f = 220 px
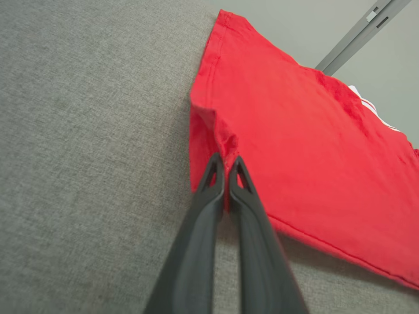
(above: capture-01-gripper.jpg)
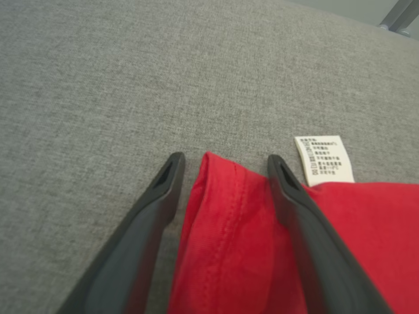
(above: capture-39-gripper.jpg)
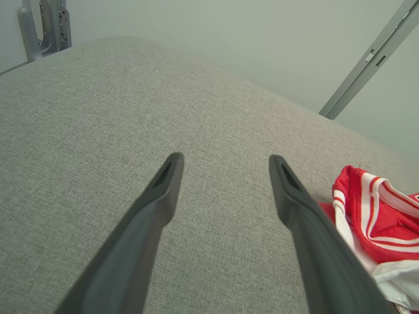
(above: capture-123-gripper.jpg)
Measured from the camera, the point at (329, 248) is 6.4cm away.
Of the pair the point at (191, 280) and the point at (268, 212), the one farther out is the point at (268, 212).
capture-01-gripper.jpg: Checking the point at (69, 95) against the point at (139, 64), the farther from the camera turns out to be the point at (139, 64).
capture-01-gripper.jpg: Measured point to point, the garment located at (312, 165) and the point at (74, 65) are 20.0cm apart.
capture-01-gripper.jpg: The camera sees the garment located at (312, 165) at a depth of 18.9cm.
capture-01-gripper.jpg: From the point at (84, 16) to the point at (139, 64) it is 6.4cm.
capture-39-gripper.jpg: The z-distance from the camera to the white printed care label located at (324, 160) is 9.9cm.
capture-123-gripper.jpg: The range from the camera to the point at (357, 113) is 70.4cm.
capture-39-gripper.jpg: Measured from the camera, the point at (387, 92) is 13.0cm away.
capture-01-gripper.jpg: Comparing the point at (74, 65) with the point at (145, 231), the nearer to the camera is the point at (145, 231).
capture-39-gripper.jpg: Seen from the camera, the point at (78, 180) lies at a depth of 8.6cm.
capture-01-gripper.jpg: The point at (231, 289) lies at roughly 12.0cm from the camera.
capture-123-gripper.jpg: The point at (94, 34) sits 68.6cm from the camera.
